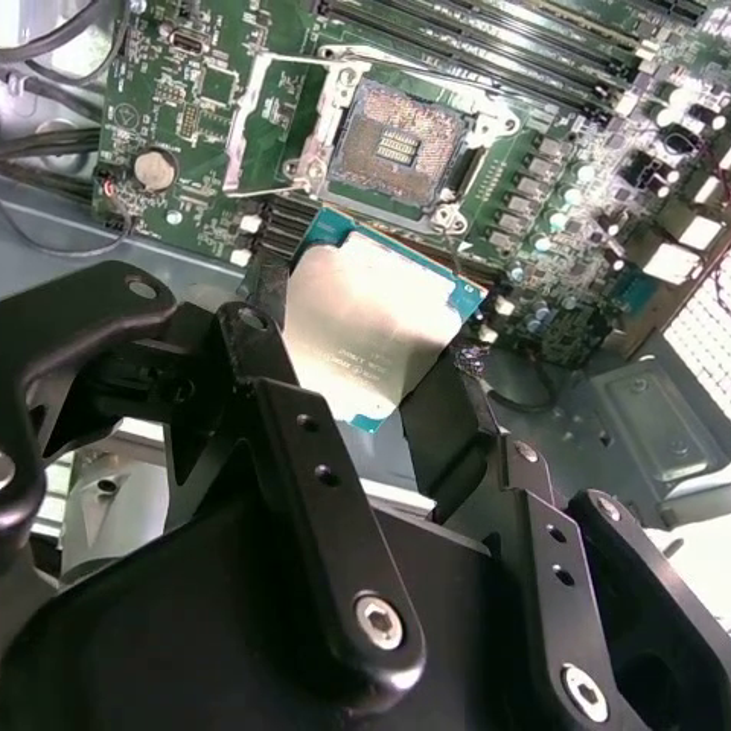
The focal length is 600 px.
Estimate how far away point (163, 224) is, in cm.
32.9
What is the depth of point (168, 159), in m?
0.30
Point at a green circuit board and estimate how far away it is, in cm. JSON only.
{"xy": [573, 79], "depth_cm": 27.8}
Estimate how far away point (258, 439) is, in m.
0.09
